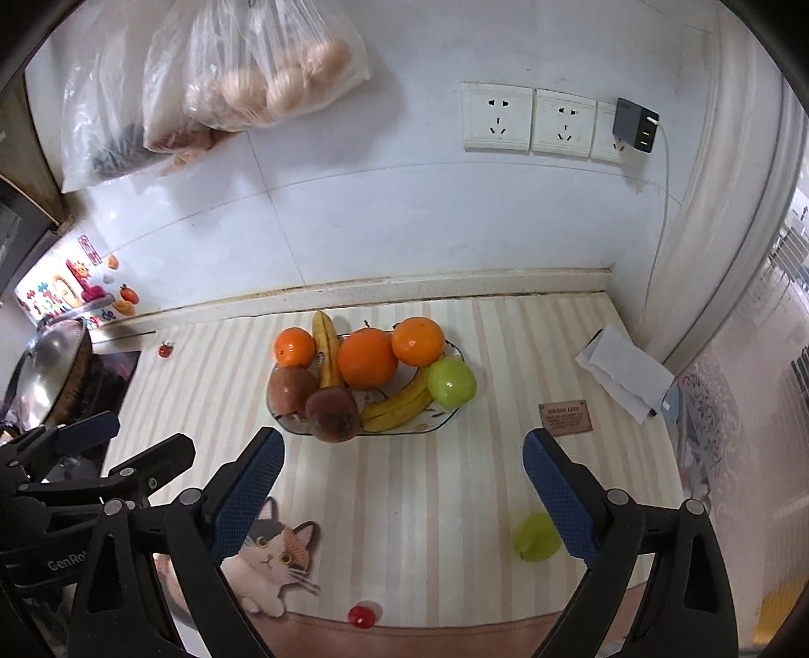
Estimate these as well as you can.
Input: With image rows numbered from the top starting at zero, is the row number of the green apple larger than that of the loose green fruit at (536, 536)?
Output: no
Input: If you slide a sheet of paper up over the printed photo from its bottom edge, which of the green apple or the loose green fruit at (536, 536) gets hidden first?
Output: the loose green fruit
